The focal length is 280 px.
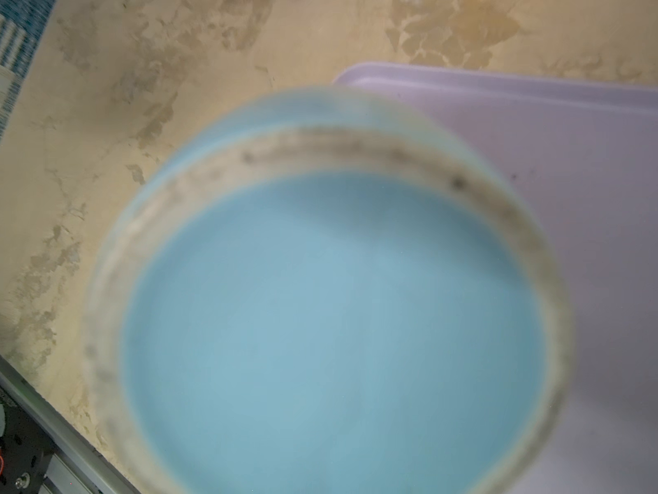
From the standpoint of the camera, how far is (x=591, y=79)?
192 millimetres

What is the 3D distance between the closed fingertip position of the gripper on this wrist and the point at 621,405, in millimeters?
182

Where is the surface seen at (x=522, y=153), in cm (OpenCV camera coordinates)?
(13.0, -5.9, 19.4)

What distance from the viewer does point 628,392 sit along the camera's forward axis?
16.2 cm

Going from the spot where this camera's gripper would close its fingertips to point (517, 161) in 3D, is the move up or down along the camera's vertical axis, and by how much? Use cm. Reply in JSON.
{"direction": "up", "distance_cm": 10.3}

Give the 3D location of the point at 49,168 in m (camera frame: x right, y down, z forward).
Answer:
(-0.381, -0.099, 0.355)

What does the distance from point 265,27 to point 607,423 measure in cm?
39.1

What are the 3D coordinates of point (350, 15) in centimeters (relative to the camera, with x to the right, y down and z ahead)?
(1.9, -19.9, 25.3)

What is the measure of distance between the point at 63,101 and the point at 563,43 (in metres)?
0.565

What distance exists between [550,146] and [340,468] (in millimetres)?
220

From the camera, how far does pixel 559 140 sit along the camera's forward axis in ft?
0.620

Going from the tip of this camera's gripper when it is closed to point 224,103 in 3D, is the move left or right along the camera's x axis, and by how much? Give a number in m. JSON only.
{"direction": "left", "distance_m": 0.103}

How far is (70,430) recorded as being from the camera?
10.96 inches

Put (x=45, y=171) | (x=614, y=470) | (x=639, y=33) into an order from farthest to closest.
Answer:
(x=45, y=171) > (x=639, y=33) > (x=614, y=470)

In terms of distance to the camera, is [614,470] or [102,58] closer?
[614,470]

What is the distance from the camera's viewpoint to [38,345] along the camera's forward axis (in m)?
0.309

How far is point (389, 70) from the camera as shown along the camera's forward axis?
8.82 inches

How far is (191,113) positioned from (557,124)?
324mm

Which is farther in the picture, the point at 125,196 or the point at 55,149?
the point at 55,149

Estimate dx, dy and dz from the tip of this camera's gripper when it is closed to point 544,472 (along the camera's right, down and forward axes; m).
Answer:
(0.129, 0.071, 0.072)

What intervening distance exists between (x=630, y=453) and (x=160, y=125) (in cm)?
44.7

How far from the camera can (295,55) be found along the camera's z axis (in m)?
0.264

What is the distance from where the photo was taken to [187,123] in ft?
0.960

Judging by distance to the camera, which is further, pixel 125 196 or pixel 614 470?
pixel 125 196

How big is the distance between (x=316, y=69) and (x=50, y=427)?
1.456ft

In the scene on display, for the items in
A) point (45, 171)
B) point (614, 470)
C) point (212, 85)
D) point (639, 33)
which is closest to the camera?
point (614, 470)

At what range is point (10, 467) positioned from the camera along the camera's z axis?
279 mm
